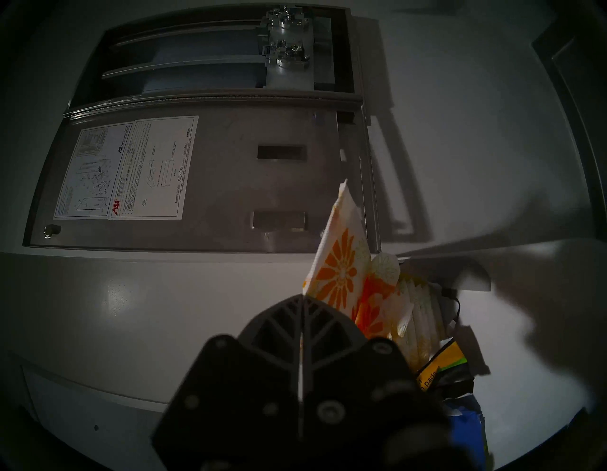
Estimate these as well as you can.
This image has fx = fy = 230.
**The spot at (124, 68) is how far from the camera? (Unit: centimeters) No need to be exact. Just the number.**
43

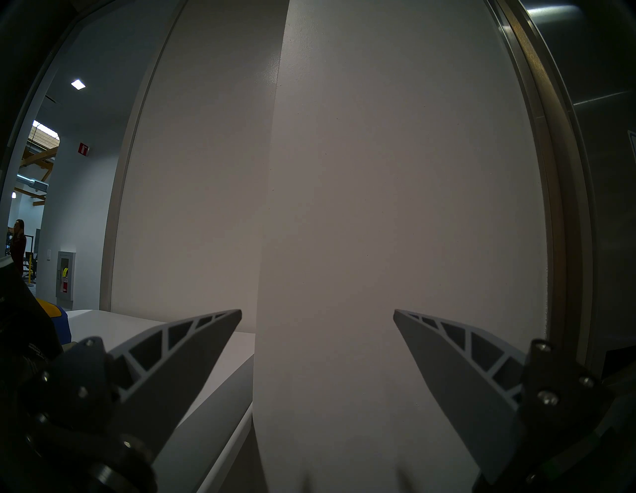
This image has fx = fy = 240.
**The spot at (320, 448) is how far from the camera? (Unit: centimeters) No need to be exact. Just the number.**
20

